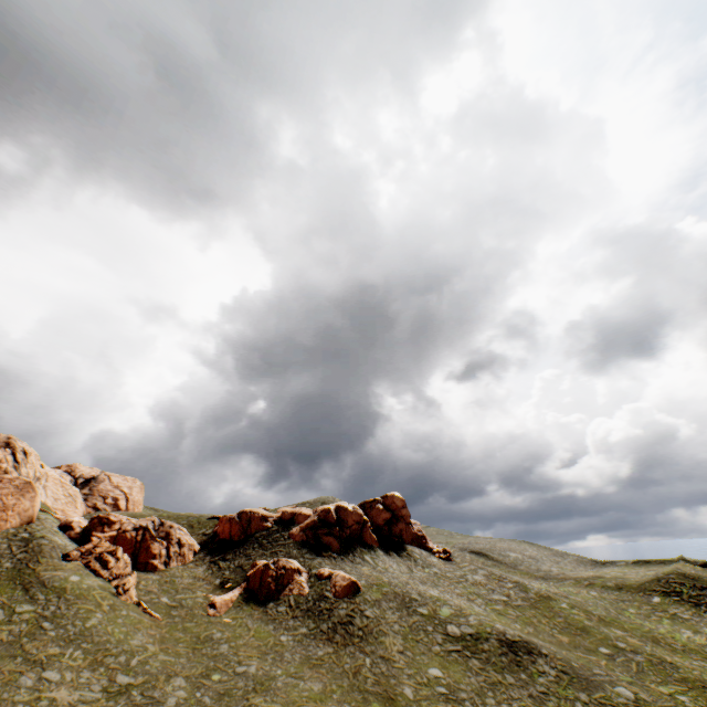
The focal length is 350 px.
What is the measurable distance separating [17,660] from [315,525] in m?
29.5

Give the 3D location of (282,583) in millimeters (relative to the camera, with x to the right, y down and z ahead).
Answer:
(-7395, 23904, 36688)

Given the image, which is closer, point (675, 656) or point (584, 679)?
point (584, 679)

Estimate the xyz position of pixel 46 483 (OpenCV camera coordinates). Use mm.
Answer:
(-50676, 21458, 58438)

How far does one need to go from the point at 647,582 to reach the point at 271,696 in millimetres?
54325

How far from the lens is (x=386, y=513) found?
5472cm

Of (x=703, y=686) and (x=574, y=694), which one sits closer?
(x=574, y=694)

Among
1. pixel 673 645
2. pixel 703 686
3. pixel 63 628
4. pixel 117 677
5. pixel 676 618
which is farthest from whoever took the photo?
pixel 676 618

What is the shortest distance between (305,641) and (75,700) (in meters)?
15.8

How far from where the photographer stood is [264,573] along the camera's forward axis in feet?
124

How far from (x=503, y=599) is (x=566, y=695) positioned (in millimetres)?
15541

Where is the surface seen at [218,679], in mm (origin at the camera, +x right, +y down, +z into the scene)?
(-9355, 22567, 24438)

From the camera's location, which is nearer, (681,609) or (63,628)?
(63,628)

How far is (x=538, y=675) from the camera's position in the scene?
92.4ft

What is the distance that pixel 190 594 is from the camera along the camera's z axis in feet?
116

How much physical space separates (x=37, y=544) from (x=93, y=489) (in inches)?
1567

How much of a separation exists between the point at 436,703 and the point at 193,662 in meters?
17.6

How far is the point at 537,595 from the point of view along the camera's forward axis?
43.2 meters

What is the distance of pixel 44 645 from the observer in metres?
23.1

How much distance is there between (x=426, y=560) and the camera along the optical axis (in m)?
49.3

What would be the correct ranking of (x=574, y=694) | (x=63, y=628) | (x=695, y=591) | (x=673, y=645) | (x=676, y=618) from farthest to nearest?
(x=695, y=591), (x=676, y=618), (x=673, y=645), (x=574, y=694), (x=63, y=628)

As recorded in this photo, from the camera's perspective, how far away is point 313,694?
23906mm

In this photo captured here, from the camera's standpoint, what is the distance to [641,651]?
1307 inches
